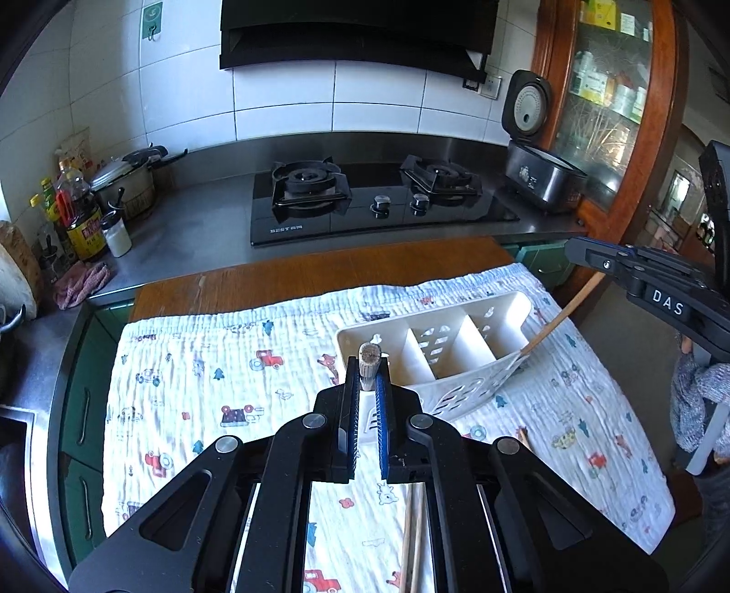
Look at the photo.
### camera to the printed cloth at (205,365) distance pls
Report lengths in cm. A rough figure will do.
Roughly 33 cm.

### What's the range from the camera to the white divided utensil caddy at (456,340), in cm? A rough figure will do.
I'd estimate 28 cm.

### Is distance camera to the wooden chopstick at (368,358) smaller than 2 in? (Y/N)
N

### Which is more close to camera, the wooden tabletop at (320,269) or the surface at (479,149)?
The nearer one is the wooden tabletop at (320,269).

